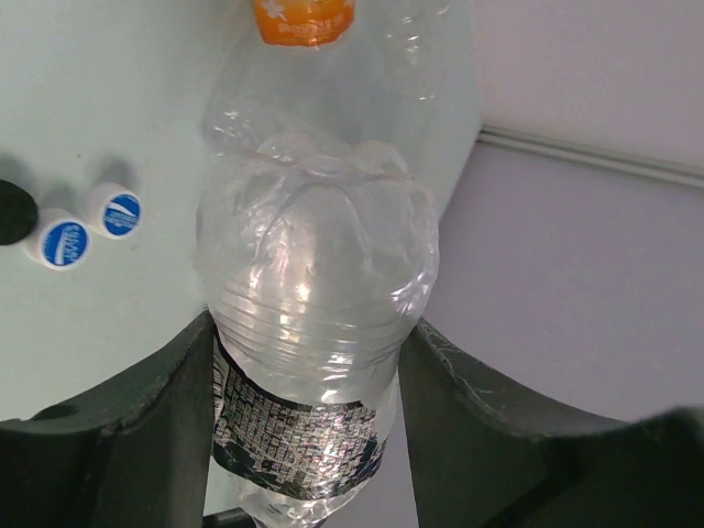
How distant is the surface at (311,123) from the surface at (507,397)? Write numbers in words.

Three hundred seventy-three millimetres

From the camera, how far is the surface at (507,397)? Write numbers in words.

Eighty-three millimetres

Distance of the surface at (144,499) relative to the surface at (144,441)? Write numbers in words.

Nine millimetres

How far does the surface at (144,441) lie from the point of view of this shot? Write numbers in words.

Seventy-one millimetres

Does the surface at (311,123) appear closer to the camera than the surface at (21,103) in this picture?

Nope

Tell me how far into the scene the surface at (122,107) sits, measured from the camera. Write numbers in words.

Two hundred fifty-five millimetres

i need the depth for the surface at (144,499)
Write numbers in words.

Seventy-one millimetres

